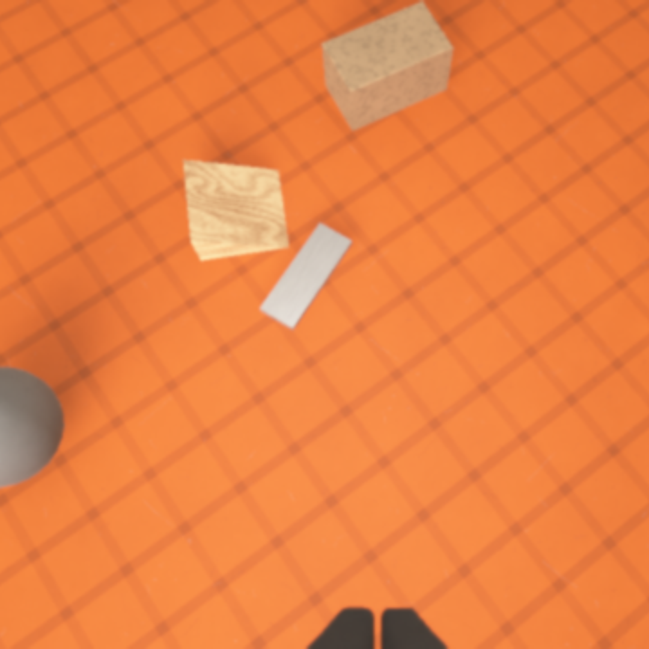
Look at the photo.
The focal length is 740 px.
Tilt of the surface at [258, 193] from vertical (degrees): 64
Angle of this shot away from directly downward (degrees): 19
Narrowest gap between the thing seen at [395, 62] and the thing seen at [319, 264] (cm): 7.4
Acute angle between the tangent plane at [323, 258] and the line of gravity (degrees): 89
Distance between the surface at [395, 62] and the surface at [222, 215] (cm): 14.6
